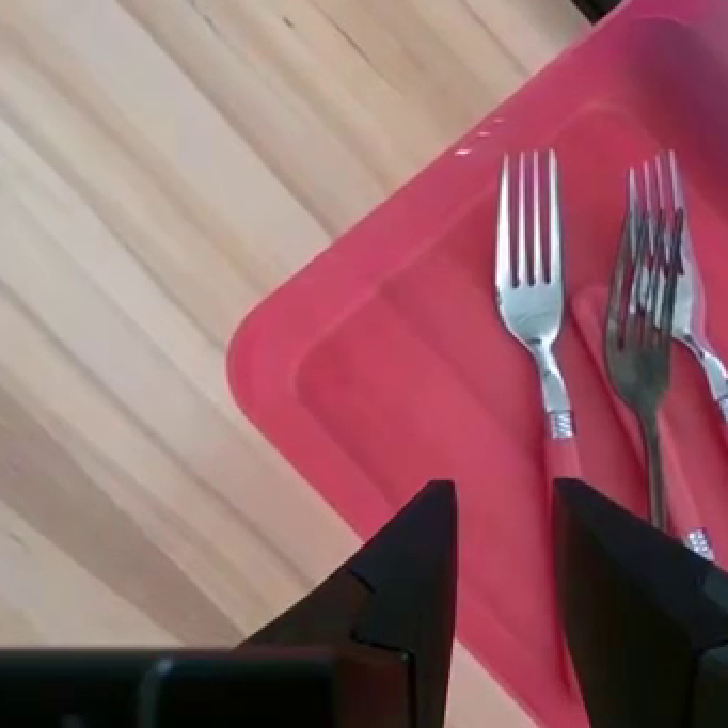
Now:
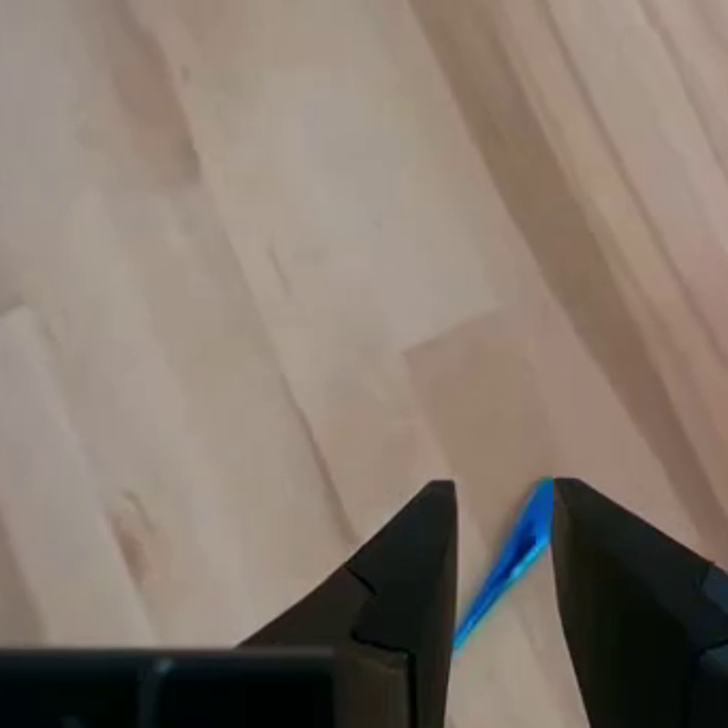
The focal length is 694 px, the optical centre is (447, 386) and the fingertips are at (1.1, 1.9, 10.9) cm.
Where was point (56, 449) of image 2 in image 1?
out of view
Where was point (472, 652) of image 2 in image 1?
out of view
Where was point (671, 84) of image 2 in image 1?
[87, 223]
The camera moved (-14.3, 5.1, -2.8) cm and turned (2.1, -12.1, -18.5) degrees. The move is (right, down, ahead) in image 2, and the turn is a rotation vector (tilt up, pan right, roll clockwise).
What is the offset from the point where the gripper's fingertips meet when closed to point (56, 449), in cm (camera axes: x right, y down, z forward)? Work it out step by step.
Match in image 1: out of view, so can't triangulate
Depth ≈ 28.6 cm
Right of the camera ≈ -16.3 cm
Down from the camera ≈ 2.6 cm
From the fingertips = (right, down, depth) - fingertips = (-16.3, 2.6, 28.6) - (1.1, 1.9, 10.9) = (-17.4, 0.7, 17.7) cm
Between the fingers? no
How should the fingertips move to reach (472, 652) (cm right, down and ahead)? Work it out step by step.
Match in image 1: out of view, so can't triangulate
Depth ≈ 27.3 cm
Right of the camera = (x - centre x) * depth / focal length = (472 - 447) * 27.3 / 694 = 1.0 cm
Down from the camera = (y - centre y) * depth / focal length = (652 - 386) * 27.3 / 694 = 10.5 cm
From the fingertips = (right, down, depth) - fingertips = (1.0, 10.5, 27.3) - (1.1, 1.9, 10.9) = (-0.1, 8.6, 16.4) cm
Between the fingers? no
